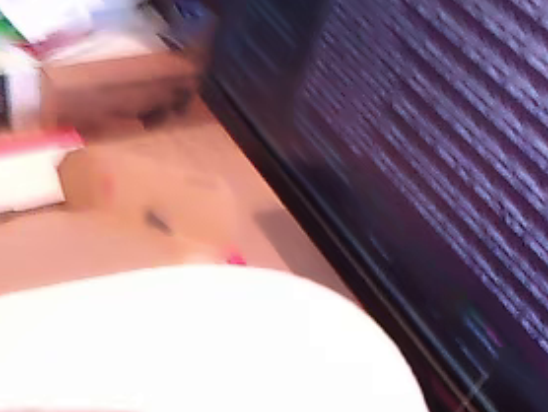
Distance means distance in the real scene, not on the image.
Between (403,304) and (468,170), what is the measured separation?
7.9 centimetres

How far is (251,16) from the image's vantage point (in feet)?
1.703

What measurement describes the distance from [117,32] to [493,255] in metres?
0.447

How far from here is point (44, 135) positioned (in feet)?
2.283

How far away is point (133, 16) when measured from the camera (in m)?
0.739

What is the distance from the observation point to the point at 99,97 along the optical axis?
2.246ft

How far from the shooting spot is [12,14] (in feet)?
2.203

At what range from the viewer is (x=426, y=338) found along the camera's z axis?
41.0 cm

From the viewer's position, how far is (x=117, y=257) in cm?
55.8

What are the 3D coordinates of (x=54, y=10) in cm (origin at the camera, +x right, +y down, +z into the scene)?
(-15.6, -14.0, 68.5)

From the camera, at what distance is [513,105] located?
35.5cm

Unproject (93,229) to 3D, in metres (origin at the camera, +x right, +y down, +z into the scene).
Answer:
(-0.113, 0.016, 0.587)

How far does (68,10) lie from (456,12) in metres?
0.387

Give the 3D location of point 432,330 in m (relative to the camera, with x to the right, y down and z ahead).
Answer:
(0.073, 0.057, 0.406)

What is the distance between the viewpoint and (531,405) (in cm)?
35.7

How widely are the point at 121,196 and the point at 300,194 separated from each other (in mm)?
145
